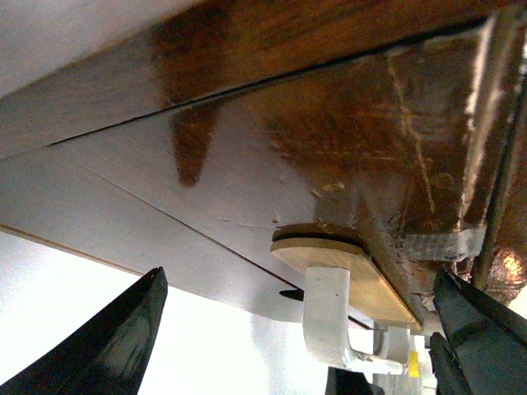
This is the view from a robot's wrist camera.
**Question:** The handle post @ x=327, y=317: nearer than 3.3 centimeters to the end effector's fingertips?
(A) Yes (B) No
**Answer:** A

